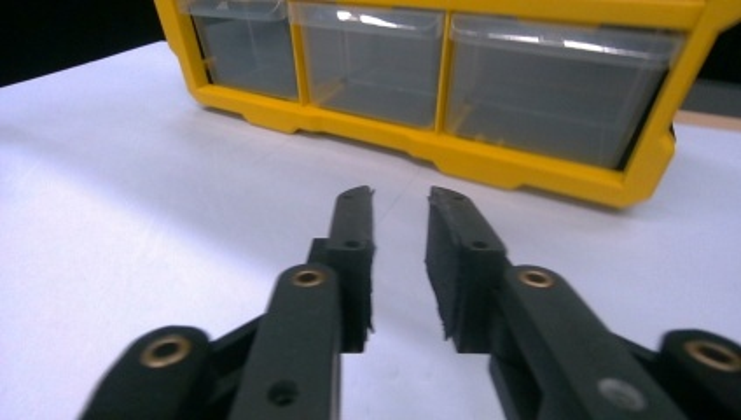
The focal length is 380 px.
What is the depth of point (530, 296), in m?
0.069
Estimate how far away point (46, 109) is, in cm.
39.1
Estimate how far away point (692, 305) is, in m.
0.183
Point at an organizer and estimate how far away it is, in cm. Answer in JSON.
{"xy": [526, 91], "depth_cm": 23.1}
